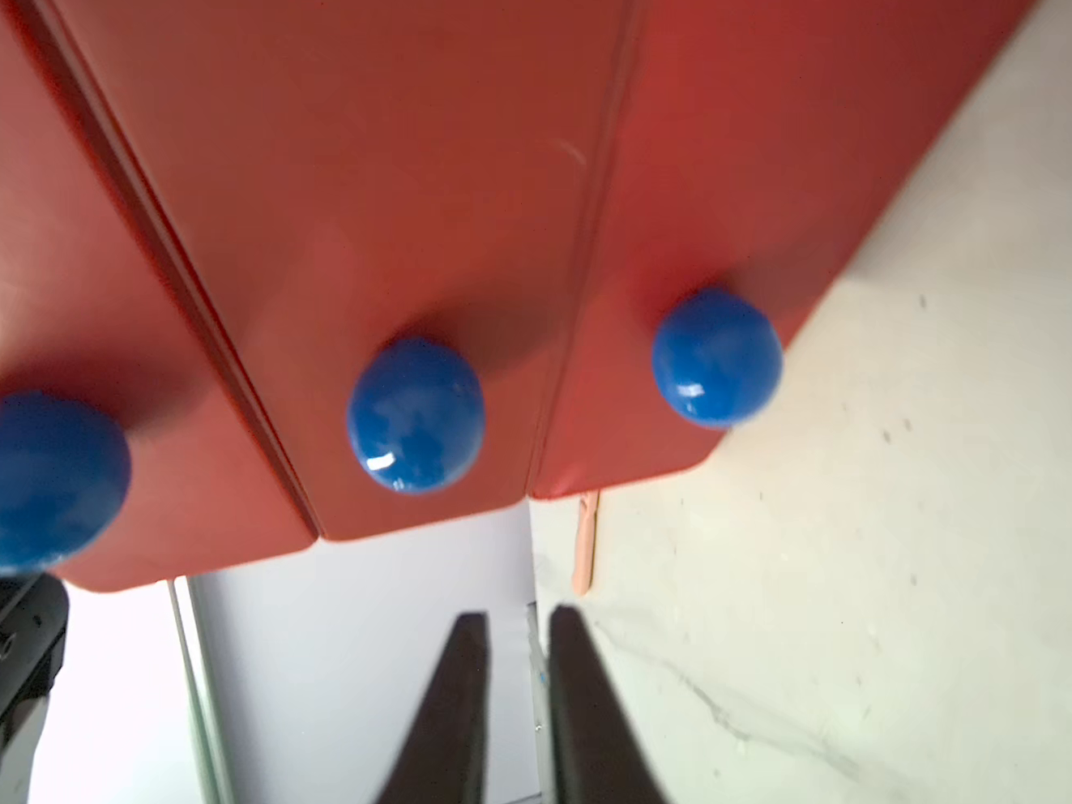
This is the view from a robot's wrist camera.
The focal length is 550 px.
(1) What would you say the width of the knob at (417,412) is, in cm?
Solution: 2.9
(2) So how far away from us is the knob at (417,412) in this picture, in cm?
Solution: 11.0
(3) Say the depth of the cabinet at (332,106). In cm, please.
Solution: 7.7
